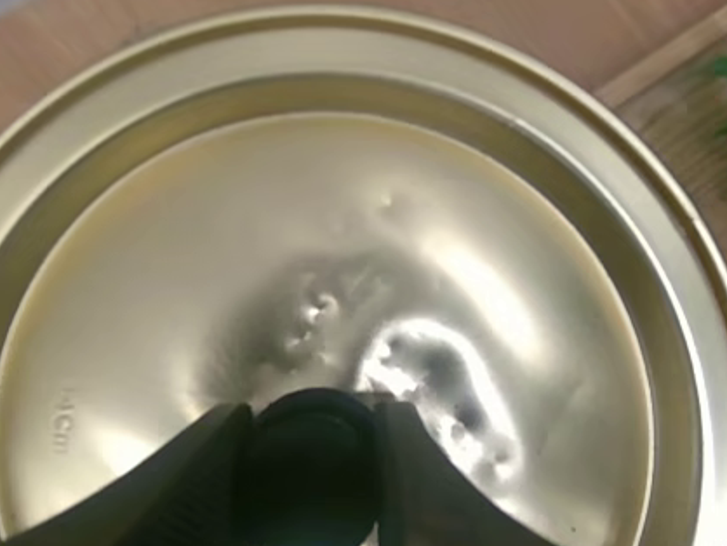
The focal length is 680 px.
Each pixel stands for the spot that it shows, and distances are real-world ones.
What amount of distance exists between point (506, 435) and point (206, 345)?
72 millimetres

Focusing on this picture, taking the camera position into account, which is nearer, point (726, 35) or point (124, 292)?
point (124, 292)

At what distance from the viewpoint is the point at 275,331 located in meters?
0.155

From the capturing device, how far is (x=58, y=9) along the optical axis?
0.252 m

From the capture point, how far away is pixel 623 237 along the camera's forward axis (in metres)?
0.150

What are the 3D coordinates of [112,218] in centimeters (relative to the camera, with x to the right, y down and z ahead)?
(-5.7, -1.2, 15.5)

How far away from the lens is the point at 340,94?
153mm

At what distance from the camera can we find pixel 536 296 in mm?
155

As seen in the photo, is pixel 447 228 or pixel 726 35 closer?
pixel 447 228

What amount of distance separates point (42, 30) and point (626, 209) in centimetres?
21.5

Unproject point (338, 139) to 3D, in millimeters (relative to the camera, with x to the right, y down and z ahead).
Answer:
(-6, -30, 156)

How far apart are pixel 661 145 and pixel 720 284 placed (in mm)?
113

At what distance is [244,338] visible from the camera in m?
0.154

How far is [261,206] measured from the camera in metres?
0.156

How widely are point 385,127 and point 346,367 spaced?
2.19 inches

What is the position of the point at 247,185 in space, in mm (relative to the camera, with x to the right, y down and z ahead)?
(-26, -20, 156)

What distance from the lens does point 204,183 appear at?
0.511 ft

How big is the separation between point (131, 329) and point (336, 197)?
0.055m

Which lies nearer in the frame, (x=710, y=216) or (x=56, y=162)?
(x=56, y=162)

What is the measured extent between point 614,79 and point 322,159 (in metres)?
0.128

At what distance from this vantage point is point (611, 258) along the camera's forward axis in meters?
0.153
